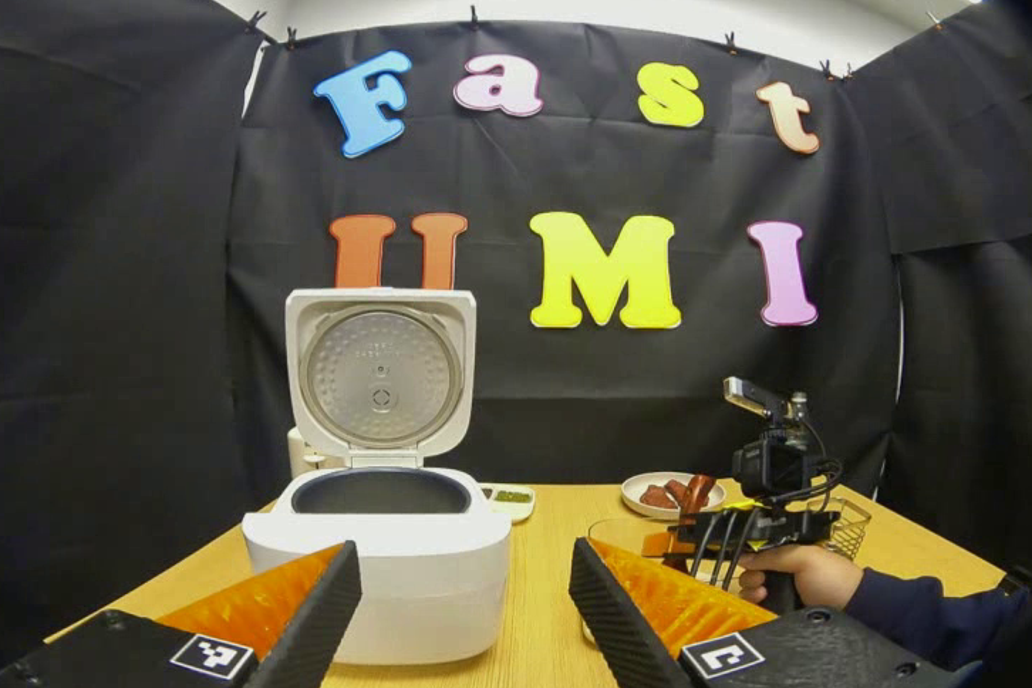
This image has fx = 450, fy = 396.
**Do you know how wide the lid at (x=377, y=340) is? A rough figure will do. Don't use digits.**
Twenty-two centimetres.

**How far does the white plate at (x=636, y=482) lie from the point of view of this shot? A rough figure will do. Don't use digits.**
Seventy-seven centimetres.

